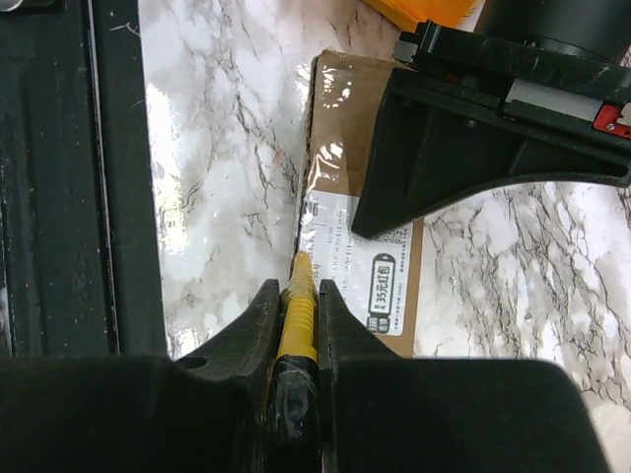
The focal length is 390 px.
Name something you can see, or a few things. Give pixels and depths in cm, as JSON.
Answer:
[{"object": "yellow plastic utility knife", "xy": [299, 307], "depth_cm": 11.5}]

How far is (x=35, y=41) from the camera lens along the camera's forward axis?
10.76 inches

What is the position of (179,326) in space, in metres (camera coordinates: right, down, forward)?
(-0.098, 0.062, 0.273)

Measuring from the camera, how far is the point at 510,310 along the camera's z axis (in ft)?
0.992

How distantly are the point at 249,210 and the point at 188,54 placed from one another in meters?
0.125

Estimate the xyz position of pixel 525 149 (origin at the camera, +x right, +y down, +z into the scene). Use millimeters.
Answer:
(81, -35, 151)

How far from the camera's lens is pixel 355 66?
0.222 meters

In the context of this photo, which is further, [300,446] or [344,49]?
[344,49]

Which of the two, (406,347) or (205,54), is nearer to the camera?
(406,347)

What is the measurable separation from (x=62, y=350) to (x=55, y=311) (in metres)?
0.027

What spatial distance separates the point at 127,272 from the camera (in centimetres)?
27.3

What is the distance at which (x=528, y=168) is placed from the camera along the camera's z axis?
0.499ft

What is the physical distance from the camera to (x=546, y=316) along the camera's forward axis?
0.306m

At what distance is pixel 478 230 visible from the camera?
0.304m

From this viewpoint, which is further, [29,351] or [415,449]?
[29,351]

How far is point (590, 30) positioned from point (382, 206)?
0.106m

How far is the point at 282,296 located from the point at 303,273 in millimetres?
22

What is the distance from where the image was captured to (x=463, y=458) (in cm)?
3.0
